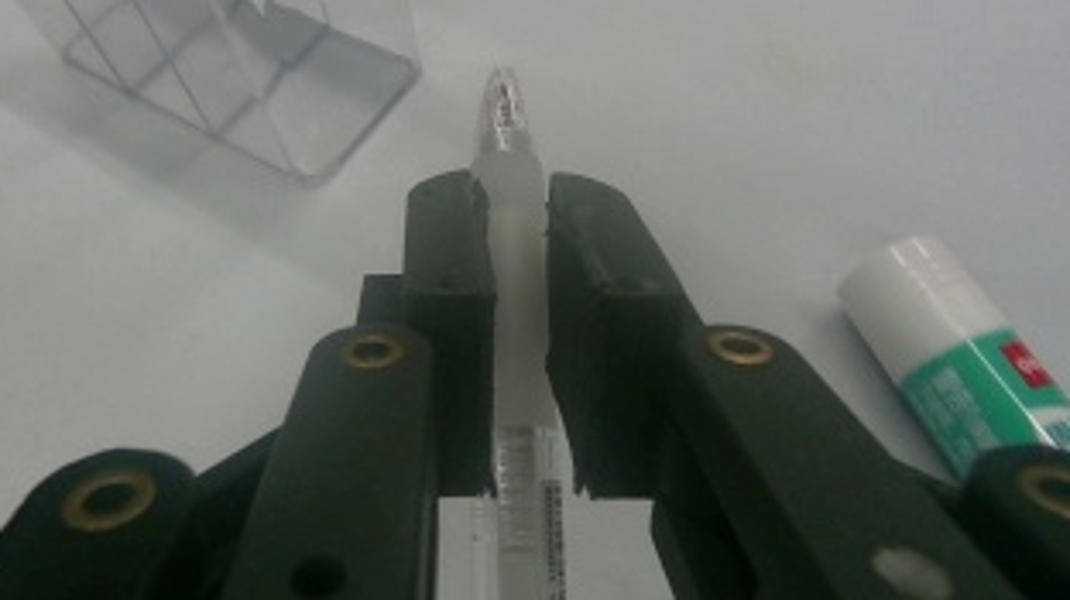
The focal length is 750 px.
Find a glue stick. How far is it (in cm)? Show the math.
Pixel: (972, 361)
Opposite edges: (919, 420), (1021, 339)
Size in pixels = √((1021 - 919)² + (420 - 339)²) = 130 px
Real size ≈ 2.6 cm
Distance = focal length · real size / size in pixels = 750 · 2.6 / 130 = 15.0 cm
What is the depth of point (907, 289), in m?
0.162
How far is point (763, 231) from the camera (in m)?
0.201
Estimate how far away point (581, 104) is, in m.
0.232
